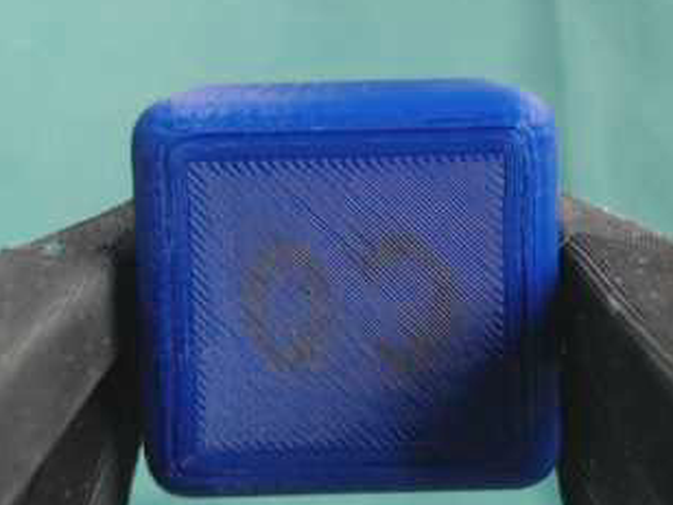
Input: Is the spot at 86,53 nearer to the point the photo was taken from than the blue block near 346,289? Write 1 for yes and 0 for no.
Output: 0
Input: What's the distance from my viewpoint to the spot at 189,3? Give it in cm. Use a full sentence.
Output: From the viewpoint of this photo, the spot at 189,3 is 58.0 cm away.
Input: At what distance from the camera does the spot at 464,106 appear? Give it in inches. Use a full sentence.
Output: Relative to the camera, the spot at 464,106 sits at a depth of 5.5 in.
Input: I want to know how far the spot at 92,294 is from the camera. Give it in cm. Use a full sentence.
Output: The spot at 92,294 sits 13.4 cm from the camera.
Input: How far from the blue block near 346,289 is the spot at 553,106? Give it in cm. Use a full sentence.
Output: The direct distance between the spot at 553,106 and the blue block near 346,289 works out to 42.9 cm.
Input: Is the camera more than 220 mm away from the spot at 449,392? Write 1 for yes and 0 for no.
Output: 0
